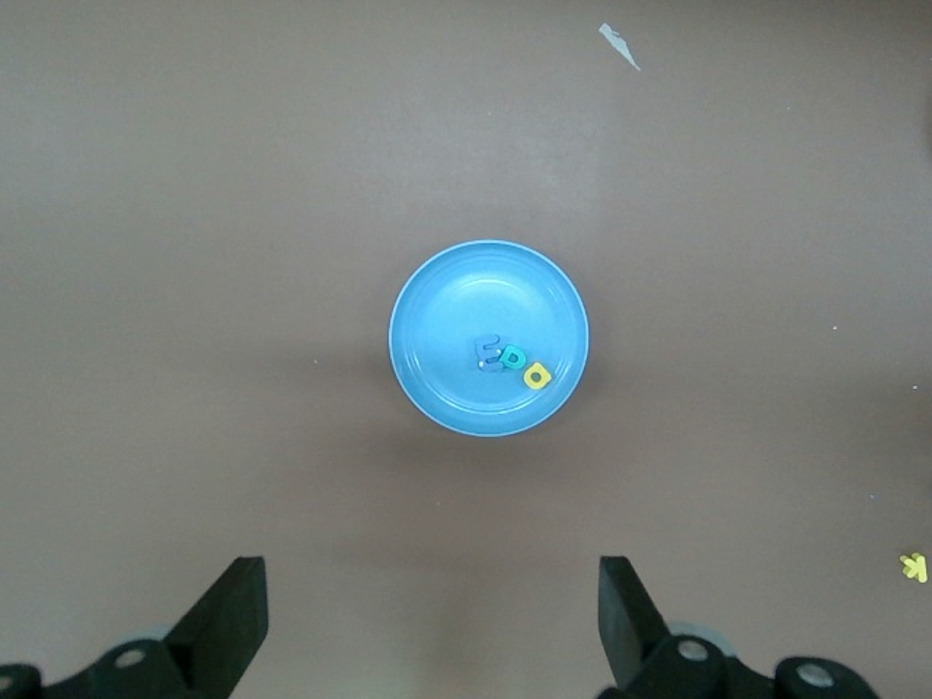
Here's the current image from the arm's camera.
Give me the in-plane correction for aiming the gripper at the blue plate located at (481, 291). 0.020 m to the right, 0.090 m up
In the approach direction, what's the distance between the fingertips and the blue plate? 0.412 m
